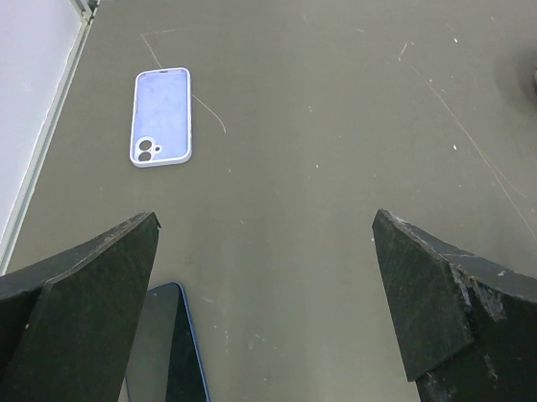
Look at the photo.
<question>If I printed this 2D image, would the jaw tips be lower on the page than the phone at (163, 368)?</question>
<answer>no</answer>
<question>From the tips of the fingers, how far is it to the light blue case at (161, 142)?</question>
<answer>approx. 35.9cm</answer>
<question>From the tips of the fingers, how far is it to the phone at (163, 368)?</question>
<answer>approx. 27.5cm</answer>
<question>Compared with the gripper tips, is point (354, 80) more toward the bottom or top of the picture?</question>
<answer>top</answer>
